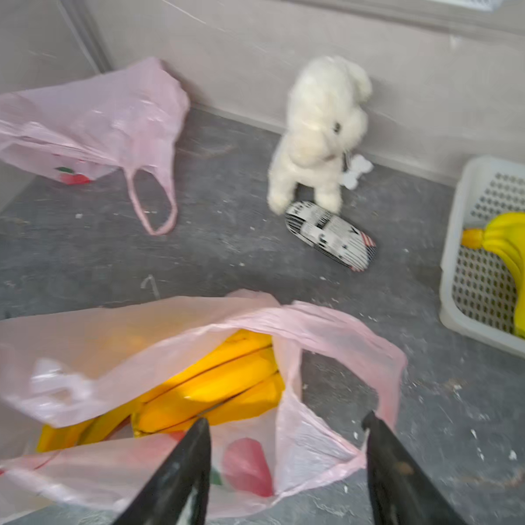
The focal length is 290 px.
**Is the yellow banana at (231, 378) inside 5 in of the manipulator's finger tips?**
no

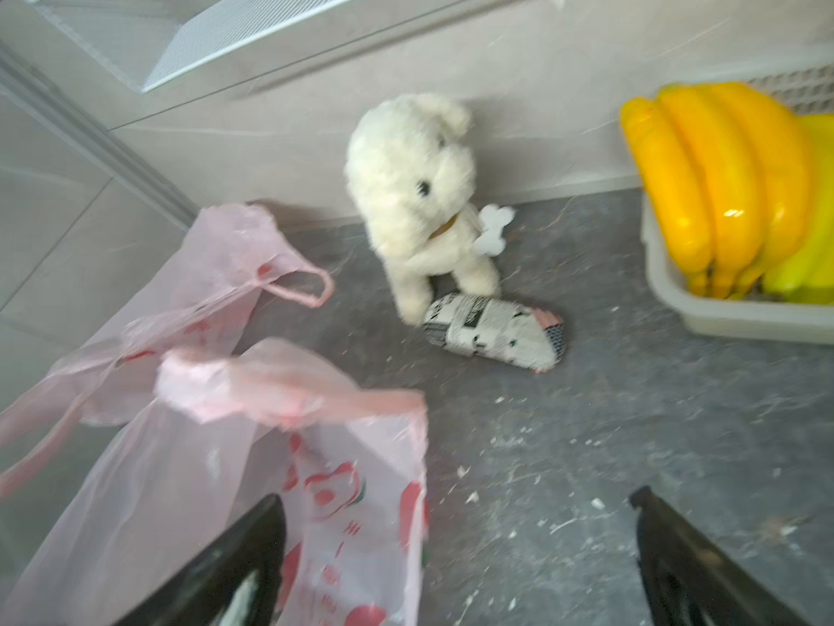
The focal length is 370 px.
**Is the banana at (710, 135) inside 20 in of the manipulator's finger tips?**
yes

